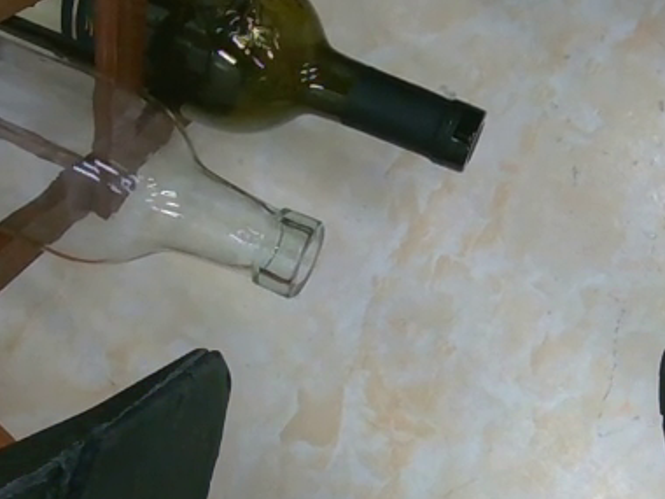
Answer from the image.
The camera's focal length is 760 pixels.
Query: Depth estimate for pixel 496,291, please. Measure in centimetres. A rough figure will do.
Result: 40 cm
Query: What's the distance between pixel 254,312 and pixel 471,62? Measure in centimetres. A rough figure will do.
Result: 18 cm
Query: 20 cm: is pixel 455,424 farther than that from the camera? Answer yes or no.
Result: Yes
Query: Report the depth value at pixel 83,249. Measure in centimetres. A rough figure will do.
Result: 28 cm
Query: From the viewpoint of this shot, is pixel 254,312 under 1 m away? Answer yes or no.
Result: Yes
